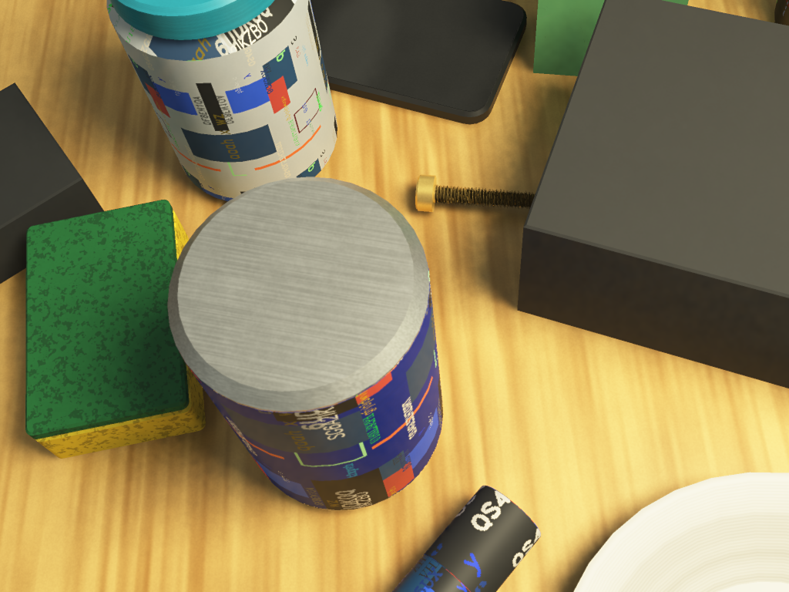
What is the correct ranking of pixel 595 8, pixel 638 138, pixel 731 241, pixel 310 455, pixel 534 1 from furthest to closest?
pixel 534 1 > pixel 595 8 > pixel 638 138 > pixel 731 241 > pixel 310 455

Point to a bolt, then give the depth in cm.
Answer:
(465, 196), 38.6 cm

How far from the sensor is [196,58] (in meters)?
0.318

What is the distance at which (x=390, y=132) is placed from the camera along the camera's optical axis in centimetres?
41.6

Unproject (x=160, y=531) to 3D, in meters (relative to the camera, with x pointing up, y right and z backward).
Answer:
(-0.086, -0.085, -0.342)

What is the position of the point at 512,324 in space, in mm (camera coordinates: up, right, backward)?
(-11, 46, -368)

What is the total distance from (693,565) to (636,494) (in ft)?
0.104

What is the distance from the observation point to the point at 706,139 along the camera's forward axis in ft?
1.061

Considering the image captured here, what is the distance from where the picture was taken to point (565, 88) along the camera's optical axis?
419 millimetres

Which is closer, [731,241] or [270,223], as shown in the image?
[270,223]

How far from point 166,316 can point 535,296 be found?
13.9 centimetres

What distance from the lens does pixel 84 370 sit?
1.120 feet

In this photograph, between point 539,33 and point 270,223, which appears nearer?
point 270,223

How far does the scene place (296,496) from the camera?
330mm

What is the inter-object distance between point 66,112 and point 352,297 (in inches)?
9.70

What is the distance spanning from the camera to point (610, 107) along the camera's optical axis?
1.093 feet

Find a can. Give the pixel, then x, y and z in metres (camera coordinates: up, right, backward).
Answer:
(314, 338), at (-0.011, -0.021, -0.250)

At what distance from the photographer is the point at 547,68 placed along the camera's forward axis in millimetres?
421

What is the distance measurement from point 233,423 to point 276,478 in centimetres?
4.8
